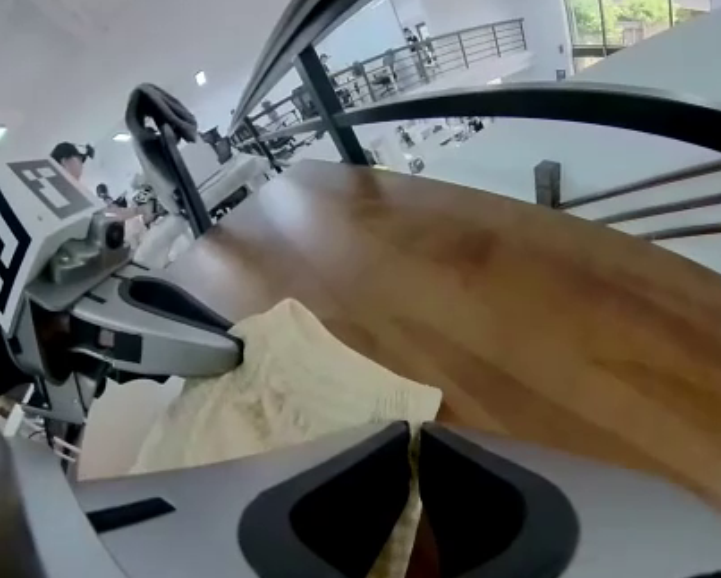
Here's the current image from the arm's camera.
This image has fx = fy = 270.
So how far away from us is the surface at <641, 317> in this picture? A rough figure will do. Looks like 0.09 metres.
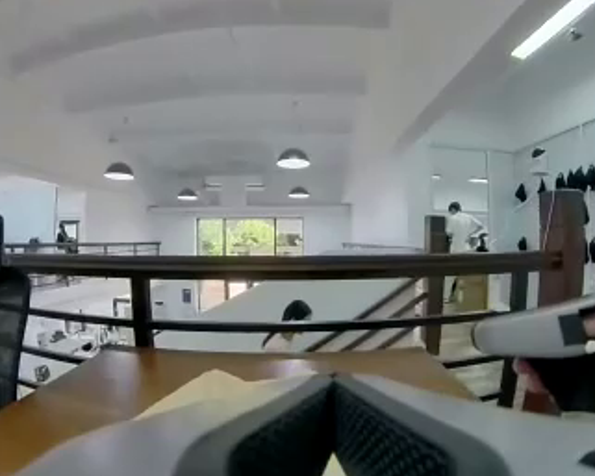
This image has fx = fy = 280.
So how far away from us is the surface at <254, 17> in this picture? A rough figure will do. Looks like 2.64 metres.
